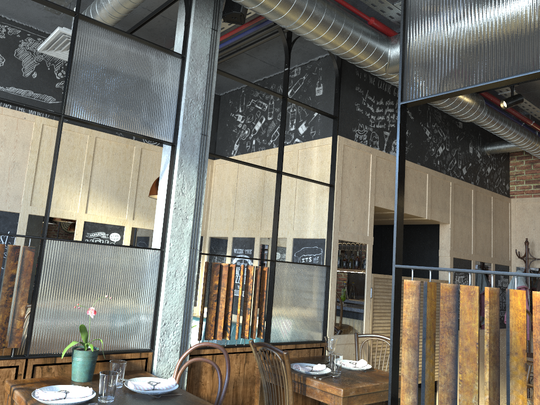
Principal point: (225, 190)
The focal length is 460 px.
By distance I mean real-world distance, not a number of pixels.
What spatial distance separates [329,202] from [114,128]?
6.50ft

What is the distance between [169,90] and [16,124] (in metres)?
1.80

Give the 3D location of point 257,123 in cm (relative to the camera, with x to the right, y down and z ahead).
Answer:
(33, -71, 487)

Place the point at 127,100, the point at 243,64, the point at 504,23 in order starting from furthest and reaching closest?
the point at 243,64
the point at 127,100
the point at 504,23

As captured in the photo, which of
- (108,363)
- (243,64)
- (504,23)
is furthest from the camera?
(243,64)

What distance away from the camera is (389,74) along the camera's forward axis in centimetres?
354

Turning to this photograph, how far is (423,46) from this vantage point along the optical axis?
1.90m

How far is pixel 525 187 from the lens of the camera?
19.6 feet

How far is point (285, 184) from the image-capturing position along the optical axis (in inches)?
172

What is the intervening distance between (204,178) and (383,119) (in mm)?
2228

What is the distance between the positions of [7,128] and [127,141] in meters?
1.12

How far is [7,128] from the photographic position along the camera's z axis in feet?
13.1

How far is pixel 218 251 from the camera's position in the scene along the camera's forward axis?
500 cm

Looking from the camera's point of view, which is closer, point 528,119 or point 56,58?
point 56,58

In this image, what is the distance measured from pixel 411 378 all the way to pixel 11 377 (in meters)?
1.83

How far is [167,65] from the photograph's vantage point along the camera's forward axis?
9.78ft

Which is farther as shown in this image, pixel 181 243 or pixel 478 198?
pixel 478 198

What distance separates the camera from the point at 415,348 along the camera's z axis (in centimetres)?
173

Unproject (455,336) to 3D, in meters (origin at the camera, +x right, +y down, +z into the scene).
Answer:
(0.81, 0.51, 1.63)

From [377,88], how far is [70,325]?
11.1ft

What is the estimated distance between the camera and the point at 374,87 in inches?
171

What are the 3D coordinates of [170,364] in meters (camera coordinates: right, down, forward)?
(-0.33, 1.03, 2.77)

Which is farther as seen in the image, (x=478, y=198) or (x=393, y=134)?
(x=478, y=198)
